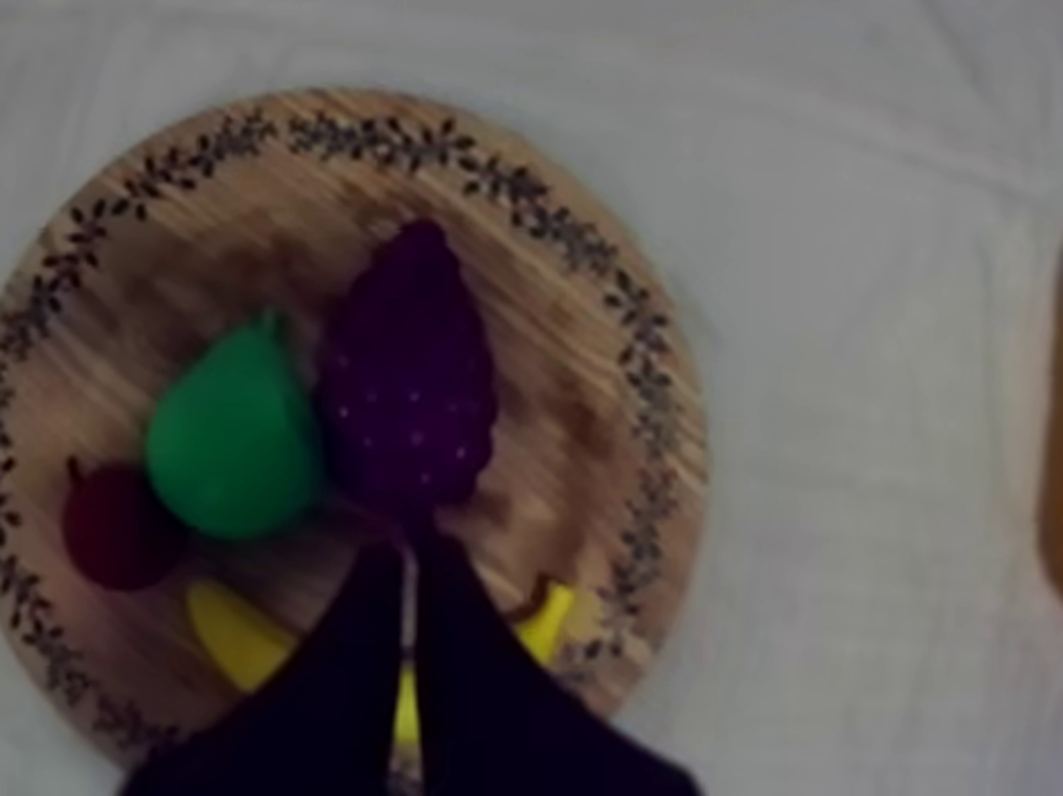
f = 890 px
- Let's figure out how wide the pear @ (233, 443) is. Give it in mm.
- I'd estimate 61 millimetres.
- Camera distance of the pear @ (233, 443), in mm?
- Depth: 293 millimetres.
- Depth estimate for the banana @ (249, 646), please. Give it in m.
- Roughly 0.325 metres from the viewpoint.
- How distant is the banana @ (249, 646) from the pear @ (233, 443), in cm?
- That's roughly 8.8 centimetres.
